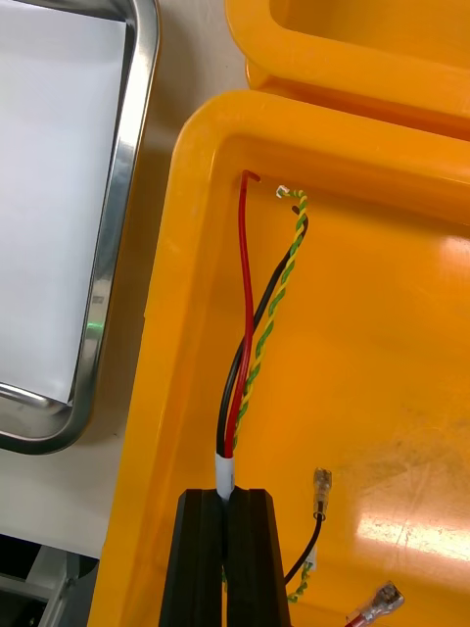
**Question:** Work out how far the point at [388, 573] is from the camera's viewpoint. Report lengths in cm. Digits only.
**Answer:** 25.6

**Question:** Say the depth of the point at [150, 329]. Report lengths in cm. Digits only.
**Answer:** 16.1

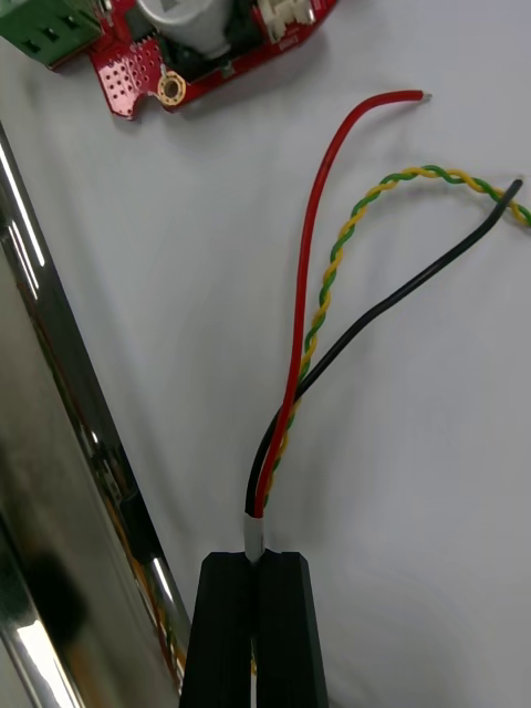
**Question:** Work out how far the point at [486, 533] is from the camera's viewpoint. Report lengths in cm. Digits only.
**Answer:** 10.8

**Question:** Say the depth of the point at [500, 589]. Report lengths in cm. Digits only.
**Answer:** 11.1

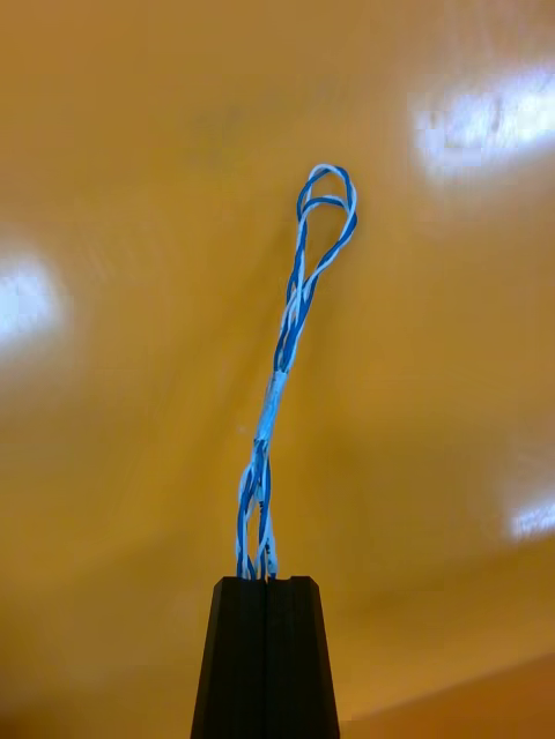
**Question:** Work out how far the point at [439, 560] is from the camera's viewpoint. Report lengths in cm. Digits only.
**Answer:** 15.3

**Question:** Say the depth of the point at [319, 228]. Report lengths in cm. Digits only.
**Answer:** 13.1

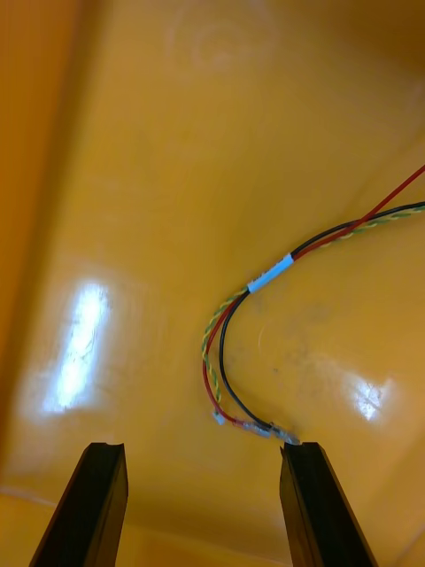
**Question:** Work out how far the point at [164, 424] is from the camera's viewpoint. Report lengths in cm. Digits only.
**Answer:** 19.0

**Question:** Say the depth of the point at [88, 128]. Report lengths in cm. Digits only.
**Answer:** 14.5

